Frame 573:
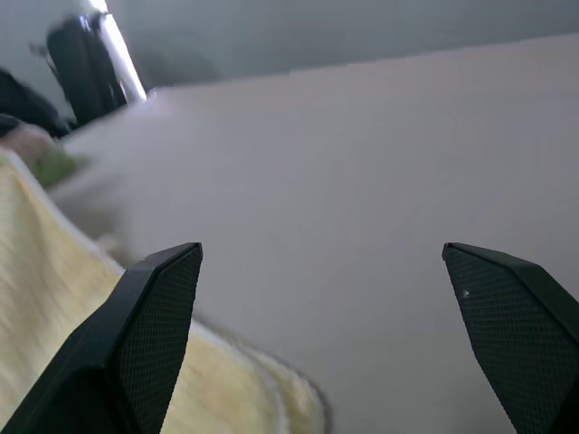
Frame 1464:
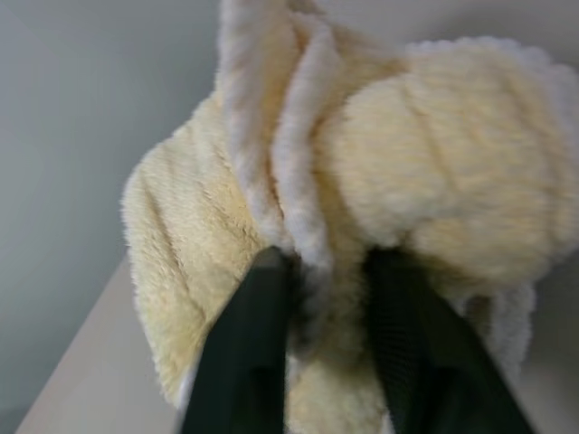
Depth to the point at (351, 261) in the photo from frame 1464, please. 7.8 centimeters
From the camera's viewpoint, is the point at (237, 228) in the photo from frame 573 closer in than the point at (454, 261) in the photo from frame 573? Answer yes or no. no
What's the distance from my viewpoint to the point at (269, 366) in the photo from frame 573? 19.4 centimeters
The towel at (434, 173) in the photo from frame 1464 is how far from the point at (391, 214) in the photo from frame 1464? 1.1 centimeters
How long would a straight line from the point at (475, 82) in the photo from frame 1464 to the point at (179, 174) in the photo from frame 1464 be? 8.9 centimeters
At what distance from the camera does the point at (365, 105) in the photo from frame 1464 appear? 7.5 centimeters
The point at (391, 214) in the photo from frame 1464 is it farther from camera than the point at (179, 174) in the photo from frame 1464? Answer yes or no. no
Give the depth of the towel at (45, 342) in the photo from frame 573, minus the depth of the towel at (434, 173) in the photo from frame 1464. 17.0 centimeters
